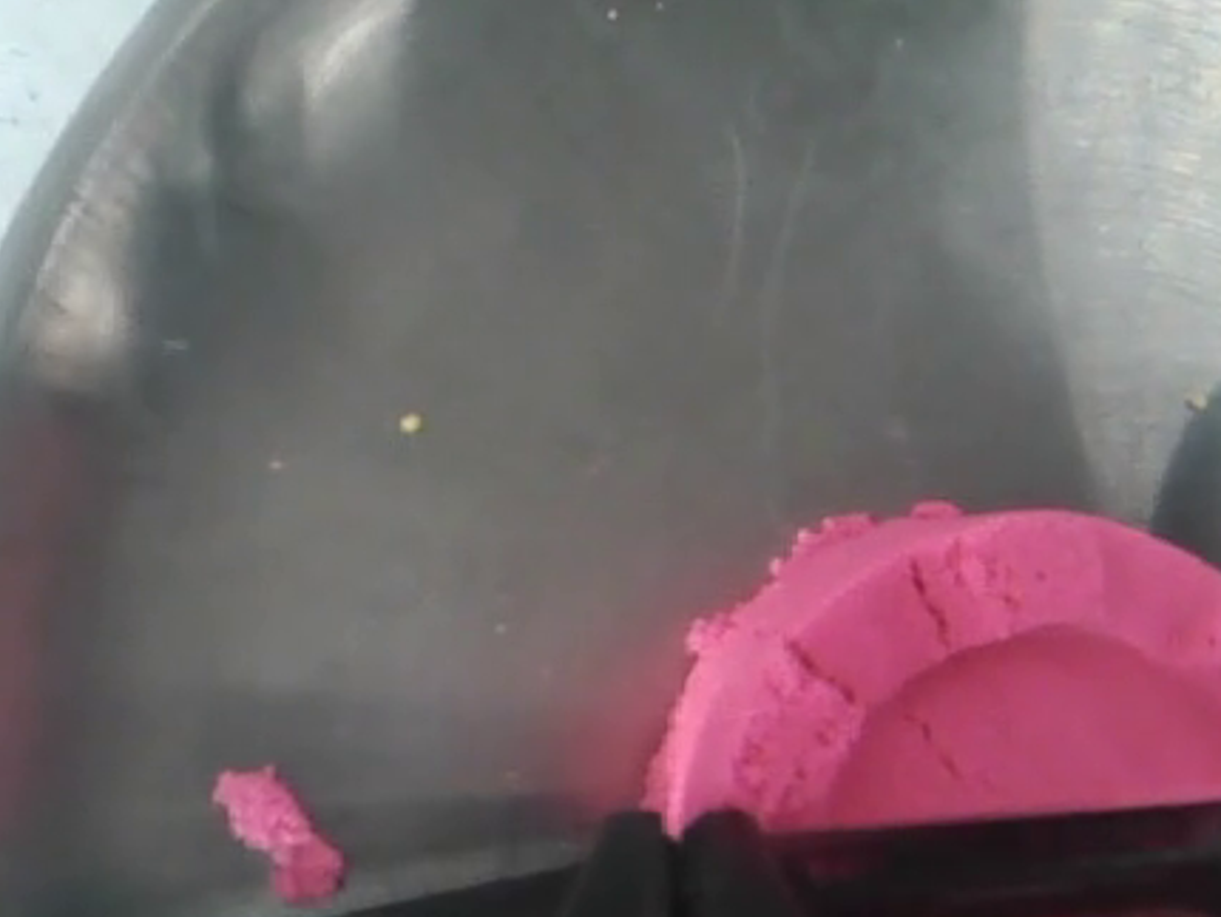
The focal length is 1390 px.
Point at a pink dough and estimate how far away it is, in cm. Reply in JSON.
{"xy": [268, 819], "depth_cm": 13.6}
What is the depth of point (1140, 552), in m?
0.13
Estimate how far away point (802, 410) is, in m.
0.16
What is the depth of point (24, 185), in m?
0.14
